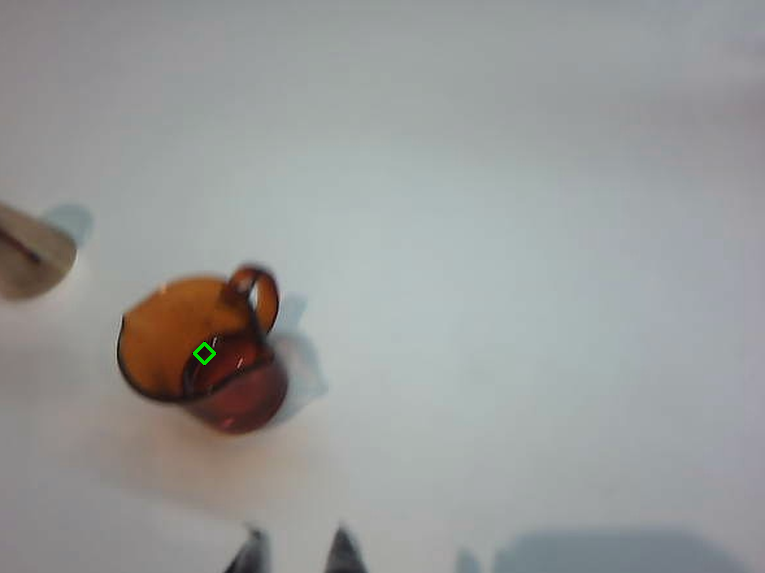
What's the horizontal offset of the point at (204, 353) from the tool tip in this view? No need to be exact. Left: 69 millimeters.
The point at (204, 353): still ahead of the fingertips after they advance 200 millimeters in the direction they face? No.
